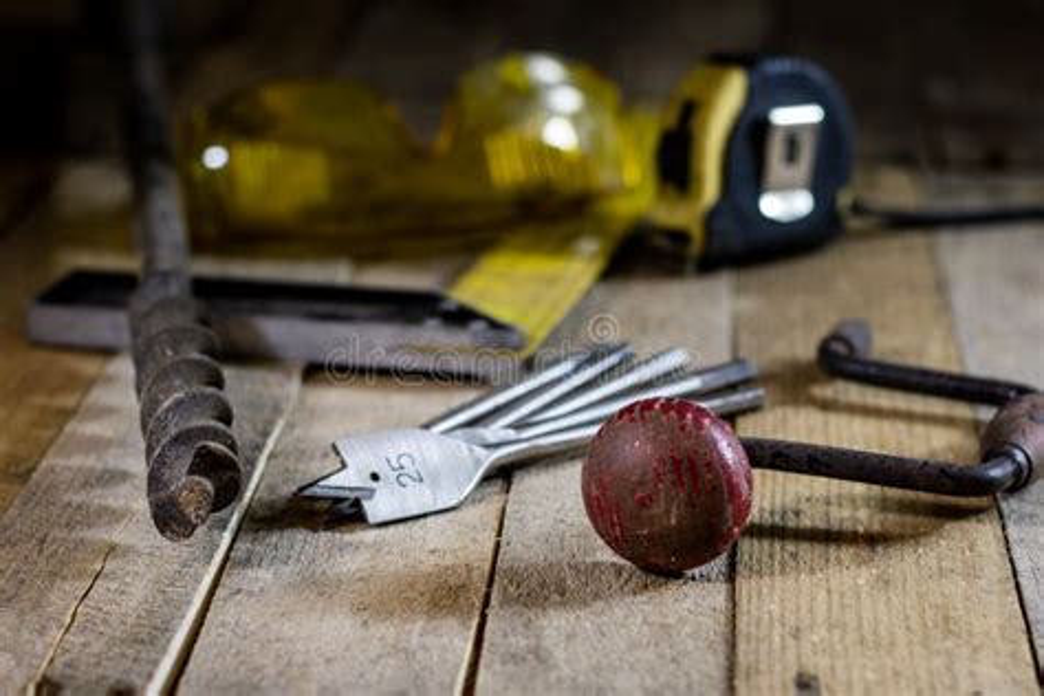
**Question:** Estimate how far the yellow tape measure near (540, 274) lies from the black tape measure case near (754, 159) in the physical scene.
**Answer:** Somewhere around 7.2 cm.

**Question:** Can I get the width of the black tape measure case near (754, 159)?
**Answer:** 6.7 cm

